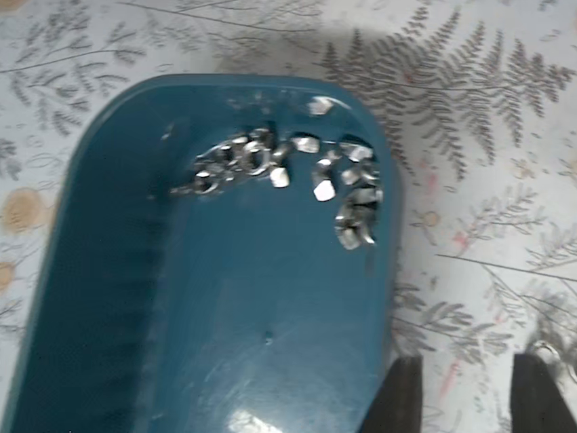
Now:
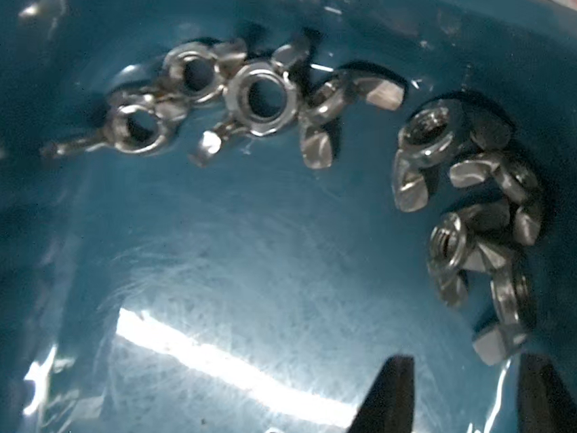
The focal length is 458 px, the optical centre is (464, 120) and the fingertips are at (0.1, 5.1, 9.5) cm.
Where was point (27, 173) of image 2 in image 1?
[161, 205]
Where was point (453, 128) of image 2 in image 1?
[342, 155]
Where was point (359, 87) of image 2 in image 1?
[295, 143]
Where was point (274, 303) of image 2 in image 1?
[265, 256]
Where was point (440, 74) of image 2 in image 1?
[333, 130]
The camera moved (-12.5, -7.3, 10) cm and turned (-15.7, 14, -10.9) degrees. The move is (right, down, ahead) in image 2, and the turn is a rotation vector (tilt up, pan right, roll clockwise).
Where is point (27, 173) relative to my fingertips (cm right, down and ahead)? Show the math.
Same point in image 1: (161, 205)
Lens distortion: small
With the camera's turn undone = (161, 205) rotated by (15.7, -14, 10.9) degrees = (-38, -2)
Parallax in y = -2 − 173 = -175 px
Pixels from centre = -2 − 120 = -122 px
Depth = (focal length × move down − pixels from centre × move ahead) / parallax = (458 × (-7.3) − (-122) × 10) / (-175) = (-3343.4 − (-1220)) / (-175) = -2123.4 / (-175) = 12.1 cm
Right of the camera = (x − centre x) × depth / focal length = (27 − 464) × 12.1 / 458 = -11.5 cm
Down from the camera = (y − centre y) × depth / focal length = (173 − 120) × 12.1 / 458 = 1.4 cm
Offset = (right, down, depth) − fingertips = (-11.5, 1.4, 12.1) − (0.1, 5.1, 9.5) = (-11.6, -3.7, 2.6) cm
Between the fingers? no
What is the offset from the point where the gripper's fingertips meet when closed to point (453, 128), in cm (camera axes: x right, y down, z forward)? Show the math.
Same point in image 1: (342, 155)
Lens distortion: small
With the camera's turn undone = (342, 155) rotated by (15.7, -14, 10.9) degrees = (214, -14)
Parallax in x = 214 − 453 = -239 px
Pixels from centre = 214 − 464 = -250 px
Depth = (focal length × move right − pixels from centre × move ahead) / parallax = (458 × (-12.5) − (-250) × 10) / (-239) = (-5725 − (-2500)) / (-239) = -3225 / (-239) = 13.5 cm
Right of the camera = (x − centre x) × depth / focal length = (453 − 464) × 13.5 / 458 = -0.3 cm
Down from the camera = (y − centre y) × depth / focal length = (128 − 120) × 13.5 / 458 = 0.2 cm
Offset = (right, down, depth) − fingertips = (-0.3, 0.2, 13.5) − (0.1, 5.1, 9.5) = (-0.4, -4.9, 4.0) cm
Between the fingers? no
